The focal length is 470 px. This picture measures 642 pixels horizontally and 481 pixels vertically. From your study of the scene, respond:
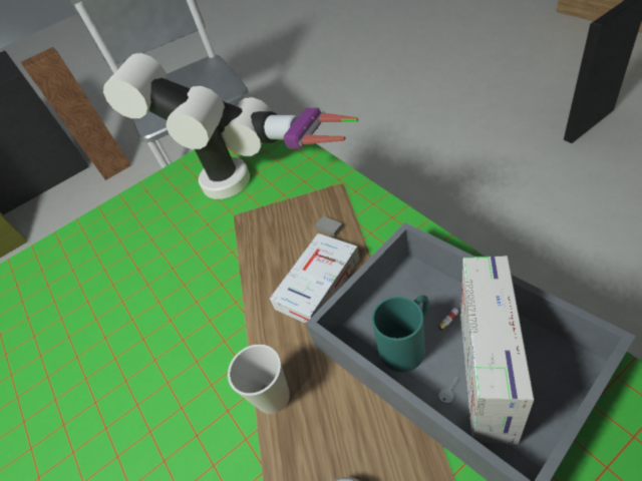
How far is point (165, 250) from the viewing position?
1.03 meters

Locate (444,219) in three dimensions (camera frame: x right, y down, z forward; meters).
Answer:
(0.464, -0.077, 1.753)

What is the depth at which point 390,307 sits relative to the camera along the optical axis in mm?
720

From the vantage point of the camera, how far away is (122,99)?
941 millimetres

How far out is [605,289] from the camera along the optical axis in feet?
4.74

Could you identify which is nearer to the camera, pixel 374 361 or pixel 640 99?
pixel 374 361

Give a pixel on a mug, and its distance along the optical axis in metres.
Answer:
[399,325], 0.762 metres

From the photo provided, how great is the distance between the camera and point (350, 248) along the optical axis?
2.864 ft

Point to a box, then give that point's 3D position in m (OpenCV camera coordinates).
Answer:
(494,352), at (0.208, 0.135, 0.563)

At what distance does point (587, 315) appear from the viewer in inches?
25.91

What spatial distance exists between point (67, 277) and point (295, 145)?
58.0 centimetres

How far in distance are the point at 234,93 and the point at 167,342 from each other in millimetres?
1158

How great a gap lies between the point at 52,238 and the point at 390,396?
90.6 cm

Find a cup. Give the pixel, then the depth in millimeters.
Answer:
(257, 376), 744 millimeters

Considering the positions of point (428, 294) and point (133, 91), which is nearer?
point (428, 294)

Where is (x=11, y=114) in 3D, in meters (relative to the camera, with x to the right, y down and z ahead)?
(-1.410, -0.574, 2.132)

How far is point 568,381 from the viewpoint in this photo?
0.67 meters

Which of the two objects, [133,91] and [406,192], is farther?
[406,192]

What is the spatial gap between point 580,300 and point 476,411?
106.5 cm

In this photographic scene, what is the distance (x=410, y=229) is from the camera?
824 millimetres
